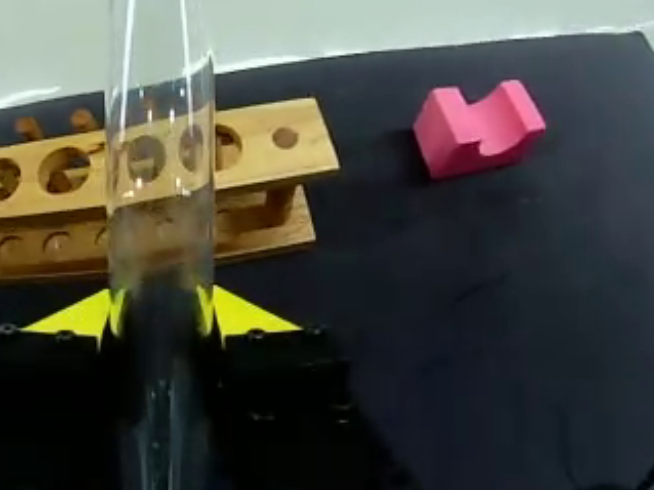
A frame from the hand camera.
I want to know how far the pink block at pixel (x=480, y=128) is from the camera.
That's 25.2 centimeters.
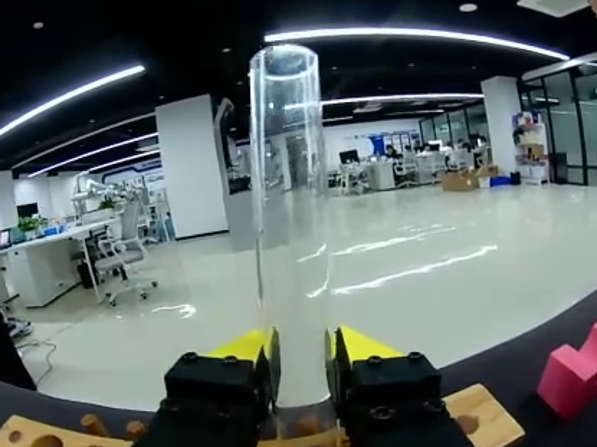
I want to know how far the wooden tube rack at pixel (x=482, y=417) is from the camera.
That's 7.9 centimeters.
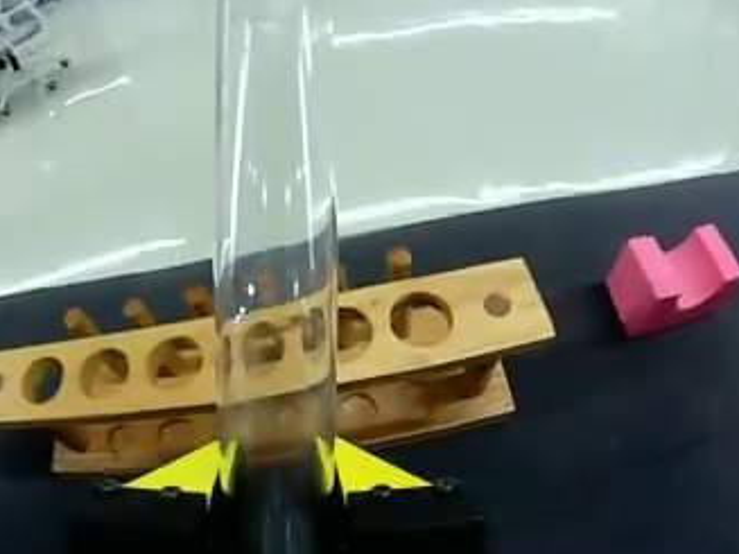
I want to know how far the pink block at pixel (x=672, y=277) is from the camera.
That's 22.7 centimeters.
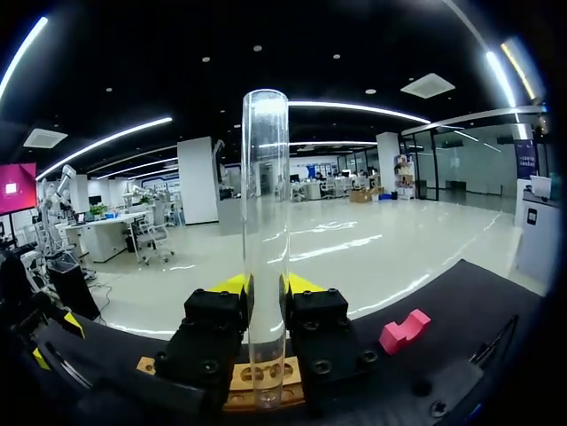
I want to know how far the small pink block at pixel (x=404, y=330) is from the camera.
That's 18.4 centimeters.
